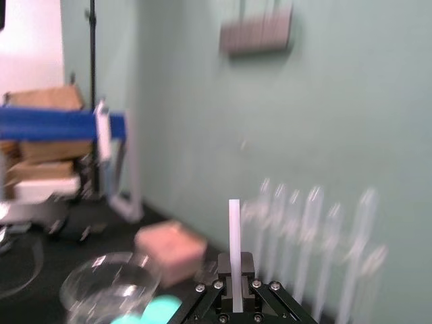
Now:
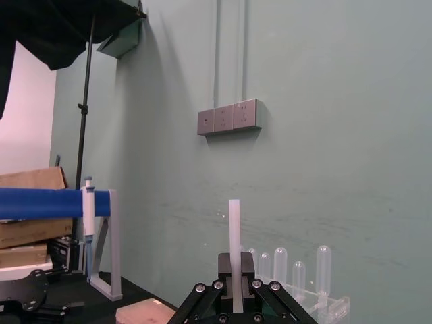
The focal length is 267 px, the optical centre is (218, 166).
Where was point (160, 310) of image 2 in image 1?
[178, 237]
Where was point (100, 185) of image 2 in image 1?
[116, 105]
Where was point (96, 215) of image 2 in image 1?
[112, 137]
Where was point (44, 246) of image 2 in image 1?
[70, 163]
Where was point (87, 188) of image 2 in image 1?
[101, 111]
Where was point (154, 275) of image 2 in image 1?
[173, 196]
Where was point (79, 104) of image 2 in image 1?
[86, 12]
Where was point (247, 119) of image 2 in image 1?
[278, 33]
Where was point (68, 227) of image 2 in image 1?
[89, 146]
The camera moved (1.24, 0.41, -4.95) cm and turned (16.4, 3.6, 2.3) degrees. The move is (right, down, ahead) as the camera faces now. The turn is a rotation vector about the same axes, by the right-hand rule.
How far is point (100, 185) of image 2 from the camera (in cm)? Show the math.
In image 1: (116, 105)
Lens distortion: small
Corrected for the turn = (116, 105) rotated by (-16.4, -3.6, -2.3) degrees = (98, 186)
Shift in x = 98 - 100 = -2 px, too small to triangulate
Estimated depth ~ 162.5 cm
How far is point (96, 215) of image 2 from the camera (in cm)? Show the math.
In image 1: (112, 137)
Lens distortion: small
Corrected for the turn = (112, 137) rotated by (-16.4, -3.6, -2.3) degrees = (91, 219)
Shift in x = 91 - 96 = -5 px, too small to triangulate
Estimated depth ~ 68.1 cm
